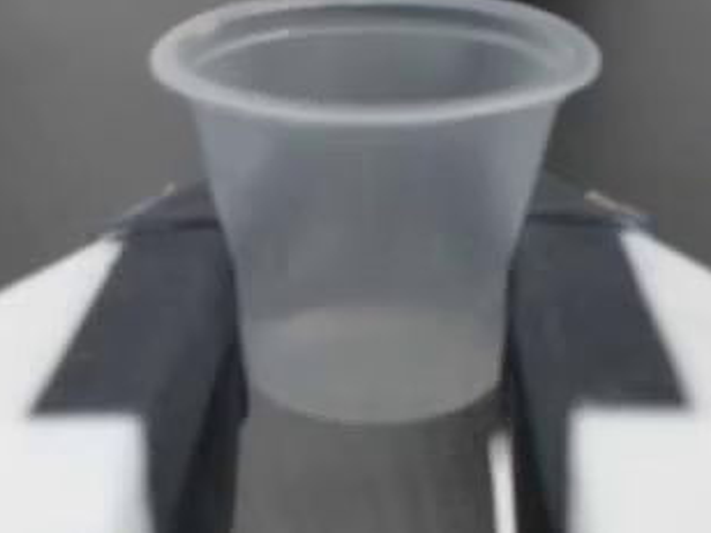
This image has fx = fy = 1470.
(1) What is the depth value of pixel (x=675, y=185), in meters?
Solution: I'd estimate 0.386 m.
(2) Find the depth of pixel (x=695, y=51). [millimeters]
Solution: The camera is 440 mm from pixel (x=695, y=51).
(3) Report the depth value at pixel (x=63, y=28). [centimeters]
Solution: I'd say 47.9 cm.
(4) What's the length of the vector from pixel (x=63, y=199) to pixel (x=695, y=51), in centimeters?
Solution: I'd say 19.2 cm.
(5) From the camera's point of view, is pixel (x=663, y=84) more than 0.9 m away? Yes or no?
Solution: No
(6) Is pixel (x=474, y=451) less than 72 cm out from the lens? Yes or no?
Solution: Yes
